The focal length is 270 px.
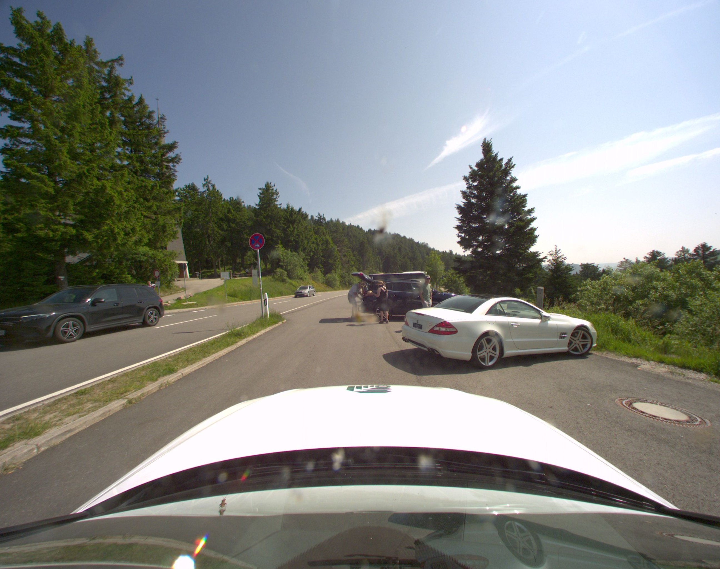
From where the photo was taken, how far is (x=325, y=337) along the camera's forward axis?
7.68 m

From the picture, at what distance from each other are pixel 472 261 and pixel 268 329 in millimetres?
14928

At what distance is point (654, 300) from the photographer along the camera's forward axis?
1530cm

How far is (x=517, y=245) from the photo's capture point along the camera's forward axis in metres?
17.0

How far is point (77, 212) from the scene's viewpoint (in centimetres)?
1841

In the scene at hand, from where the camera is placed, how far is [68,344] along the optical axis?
740cm

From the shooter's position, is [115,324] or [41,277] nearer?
[115,324]

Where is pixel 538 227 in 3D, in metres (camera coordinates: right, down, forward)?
(11.86, -3.76, 18.39)

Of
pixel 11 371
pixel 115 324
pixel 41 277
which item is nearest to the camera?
pixel 11 371

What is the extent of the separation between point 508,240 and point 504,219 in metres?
2.53

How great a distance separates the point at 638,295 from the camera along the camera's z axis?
16.6 metres

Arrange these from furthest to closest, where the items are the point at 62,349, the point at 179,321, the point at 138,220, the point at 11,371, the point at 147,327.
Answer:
1. the point at 138,220
2. the point at 179,321
3. the point at 147,327
4. the point at 62,349
5. the point at 11,371

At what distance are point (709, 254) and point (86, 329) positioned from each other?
118 m

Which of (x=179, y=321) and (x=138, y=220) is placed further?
(x=138, y=220)

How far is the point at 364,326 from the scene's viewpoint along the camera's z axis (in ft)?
30.3

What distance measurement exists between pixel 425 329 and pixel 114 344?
8.09 m

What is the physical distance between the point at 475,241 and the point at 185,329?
18.6 metres

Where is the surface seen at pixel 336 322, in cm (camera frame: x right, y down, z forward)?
(-109, 153, 1045)

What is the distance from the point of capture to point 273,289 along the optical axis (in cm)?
3906

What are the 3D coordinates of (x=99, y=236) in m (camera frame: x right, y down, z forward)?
(-17.33, -3.02, 17.59)

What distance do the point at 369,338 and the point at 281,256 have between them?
45743 millimetres

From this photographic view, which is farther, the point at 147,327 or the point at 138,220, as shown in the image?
the point at 138,220

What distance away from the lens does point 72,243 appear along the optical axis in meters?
17.6
